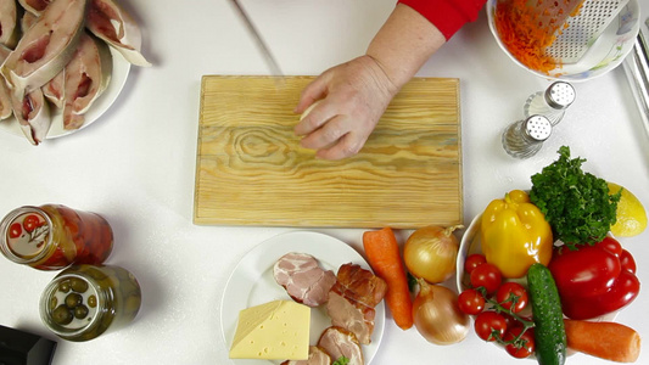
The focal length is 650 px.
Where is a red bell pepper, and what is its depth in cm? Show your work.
Pixel: (594, 279)
Edges: (557, 284), (634, 274)
Size in the image = √((634 − 557)² + (284 − 274)²) = 78 px
Actual size ≈ 9.9 cm
Depth = focal length × actual size ÷ size in the image = 650 × 9.9 ÷ 78 = 82.5 cm
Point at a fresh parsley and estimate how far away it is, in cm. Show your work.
Pixel: (574, 201)
Edges: (548, 166), (602, 239)
Size in the image = √((602 − 548)² + (239 − 166)²) = 91 px
Actual size ≈ 11.5 cm
Depth = focal length × actual size ÷ size in the image = 650 × 11.5 ÷ 91 = 82.1 cm
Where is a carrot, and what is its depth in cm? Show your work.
Pixel: (390, 273)
Edges: (376, 231), (408, 327)
Size in the image = √((408 − 376)² + (327 − 231)²) = 101 px
Actual size ≈ 14.4 cm
Depth = focal length × actual size ÷ size in the image = 650 × 14.4 ÷ 101 = 92.7 cm
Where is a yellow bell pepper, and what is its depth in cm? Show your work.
Pixel: (515, 235)
Edges: (507, 194), (522, 275)
Size in the image = √((522 − 507)² + (275 − 194)²) = 82 px
Actual size ≈ 10.8 cm
Depth = focal length × actual size ÷ size in the image = 650 × 10.8 ÷ 82 = 85.6 cm
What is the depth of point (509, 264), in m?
0.850
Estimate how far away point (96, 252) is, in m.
0.934
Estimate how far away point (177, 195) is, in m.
1.002
